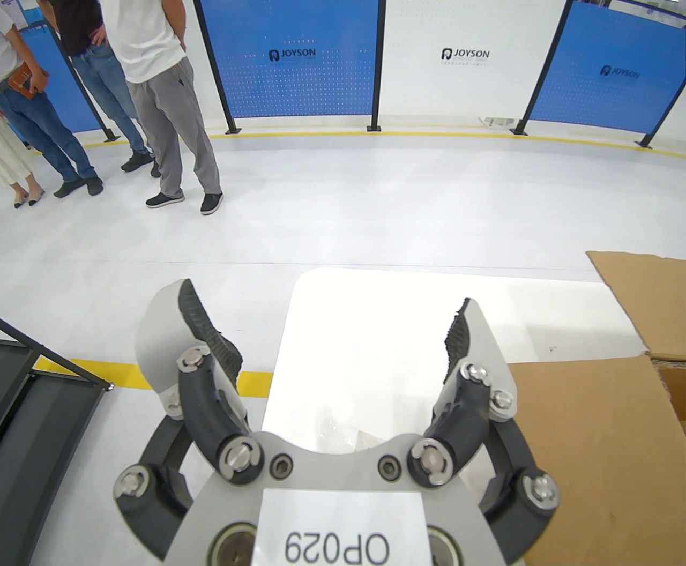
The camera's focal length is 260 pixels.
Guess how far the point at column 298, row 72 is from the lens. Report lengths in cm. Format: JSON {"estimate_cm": 216.9}
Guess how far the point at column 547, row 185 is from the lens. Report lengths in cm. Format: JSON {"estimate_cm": 187.5}
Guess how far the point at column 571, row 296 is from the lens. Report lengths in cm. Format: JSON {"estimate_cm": 42.8}
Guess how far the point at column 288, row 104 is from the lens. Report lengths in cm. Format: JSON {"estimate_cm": 235.8}
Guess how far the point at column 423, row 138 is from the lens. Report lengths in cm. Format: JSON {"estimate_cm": 237.2}
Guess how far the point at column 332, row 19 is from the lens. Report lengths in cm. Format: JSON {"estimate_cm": 189.1}
